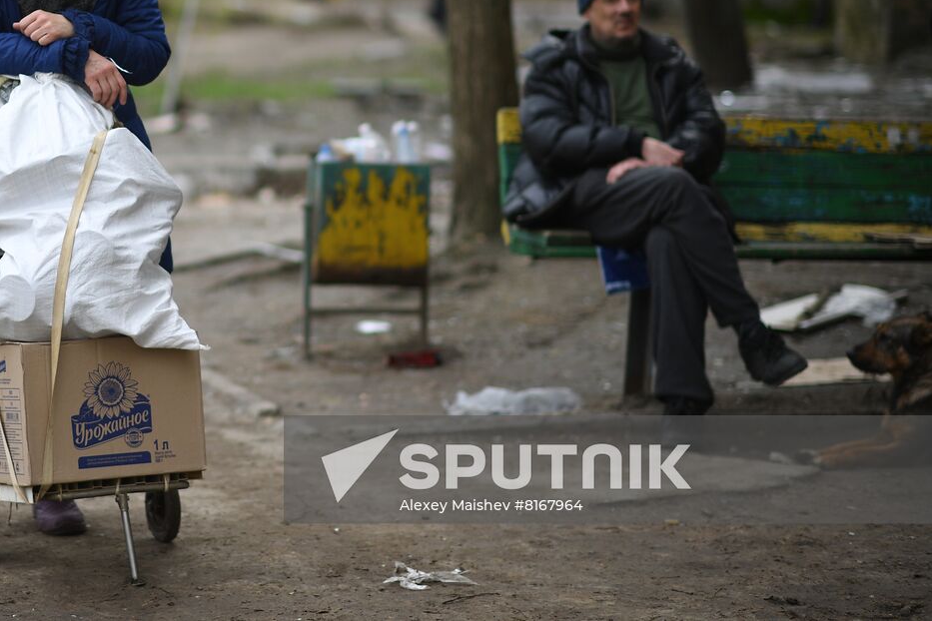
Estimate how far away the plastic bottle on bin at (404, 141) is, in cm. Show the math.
Opposite edges: (403, 120), (408, 163)
True span ≈ 18.0 cm
Span in the image = sqrt((408 - 403)^2 + (163 - 120)^2) = 43 px
Focal length ≈ 1700 px
Depth = focal length * true span / span in the image = 1700 * 18.0 / 43 = 711.6 cm
